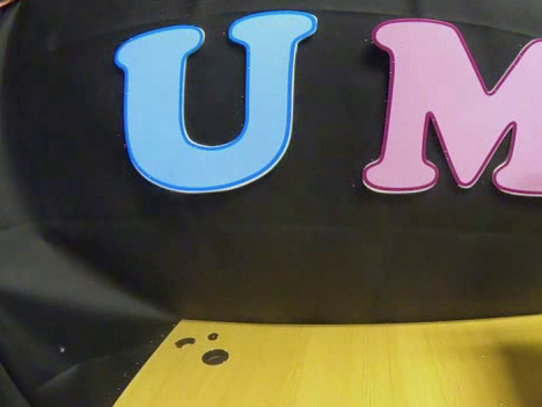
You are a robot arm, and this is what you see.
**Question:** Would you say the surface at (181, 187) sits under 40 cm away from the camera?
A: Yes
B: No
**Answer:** B: No

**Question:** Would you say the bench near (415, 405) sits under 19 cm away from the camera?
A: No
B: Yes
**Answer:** A: No

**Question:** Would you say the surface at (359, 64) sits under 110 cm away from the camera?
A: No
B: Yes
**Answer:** B: Yes

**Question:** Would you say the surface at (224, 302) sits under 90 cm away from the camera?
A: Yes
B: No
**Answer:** A: Yes

